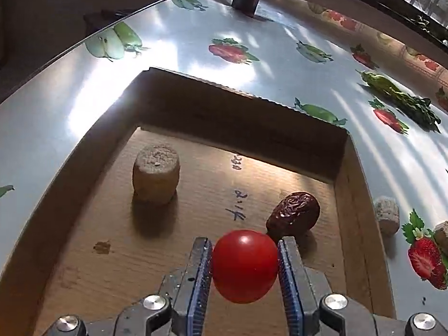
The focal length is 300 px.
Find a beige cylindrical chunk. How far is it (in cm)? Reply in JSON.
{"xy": [156, 174], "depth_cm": 17.7}
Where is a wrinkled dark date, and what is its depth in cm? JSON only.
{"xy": [293, 212], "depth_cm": 19.6}
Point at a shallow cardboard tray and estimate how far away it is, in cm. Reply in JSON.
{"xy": [357, 191], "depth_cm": 23.3}
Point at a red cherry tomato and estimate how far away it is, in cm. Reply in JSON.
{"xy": [245, 266], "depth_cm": 11.0}
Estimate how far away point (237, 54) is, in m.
0.408
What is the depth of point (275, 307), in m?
0.168
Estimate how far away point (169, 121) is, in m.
0.256
